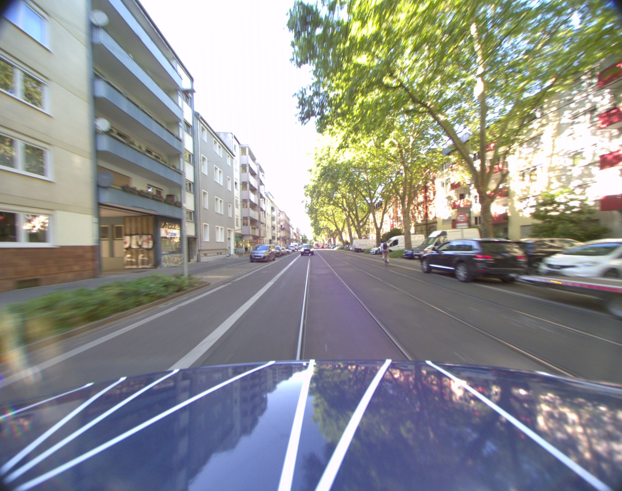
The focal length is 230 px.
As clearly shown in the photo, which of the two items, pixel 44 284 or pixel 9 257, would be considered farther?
pixel 44 284

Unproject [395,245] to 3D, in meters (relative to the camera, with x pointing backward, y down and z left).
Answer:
(-26.66, 0.02, -10.01)

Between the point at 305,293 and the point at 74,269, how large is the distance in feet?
35.8

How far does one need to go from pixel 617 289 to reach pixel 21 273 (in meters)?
18.6

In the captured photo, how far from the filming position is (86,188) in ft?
36.4

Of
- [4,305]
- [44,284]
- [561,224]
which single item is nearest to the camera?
[4,305]

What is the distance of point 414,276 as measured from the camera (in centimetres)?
1157

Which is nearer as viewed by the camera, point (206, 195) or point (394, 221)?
point (206, 195)

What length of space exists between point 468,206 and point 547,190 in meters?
9.46

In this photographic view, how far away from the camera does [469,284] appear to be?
321 inches

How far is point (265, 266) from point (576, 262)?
18.1m

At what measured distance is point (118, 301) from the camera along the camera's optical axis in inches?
250

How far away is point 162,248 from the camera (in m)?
17.2

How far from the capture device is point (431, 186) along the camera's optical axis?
1543 inches

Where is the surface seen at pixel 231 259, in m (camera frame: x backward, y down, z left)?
(-27.20, 1.64, 9.60)

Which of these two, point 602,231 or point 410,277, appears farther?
point 602,231

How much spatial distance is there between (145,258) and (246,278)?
871 cm

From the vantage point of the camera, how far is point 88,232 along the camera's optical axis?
437 inches

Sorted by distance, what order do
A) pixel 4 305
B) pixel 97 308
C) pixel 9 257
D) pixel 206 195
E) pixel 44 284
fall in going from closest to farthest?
pixel 97 308 → pixel 4 305 → pixel 9 257 → pixel 44 284 → pixel 206 195

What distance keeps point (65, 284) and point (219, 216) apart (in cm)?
1730

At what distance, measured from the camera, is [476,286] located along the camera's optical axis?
349 inches

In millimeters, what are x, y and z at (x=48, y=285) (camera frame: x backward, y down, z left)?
(-9386, 1643, 10807)

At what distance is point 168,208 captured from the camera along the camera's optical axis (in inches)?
650
